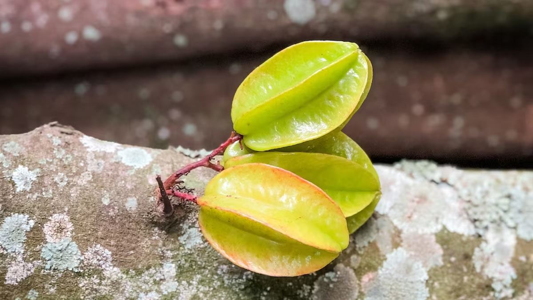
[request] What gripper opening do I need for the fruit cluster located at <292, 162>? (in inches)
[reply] 2.7 in
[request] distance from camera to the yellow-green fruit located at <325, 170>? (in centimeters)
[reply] 26.4 cm
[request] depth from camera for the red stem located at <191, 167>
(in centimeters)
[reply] 25.4 cm
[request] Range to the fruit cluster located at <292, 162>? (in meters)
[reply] 0.259 m
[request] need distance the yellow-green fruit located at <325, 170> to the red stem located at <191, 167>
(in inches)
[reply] 2.4 in
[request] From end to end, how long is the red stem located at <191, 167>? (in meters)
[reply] 0.047 m
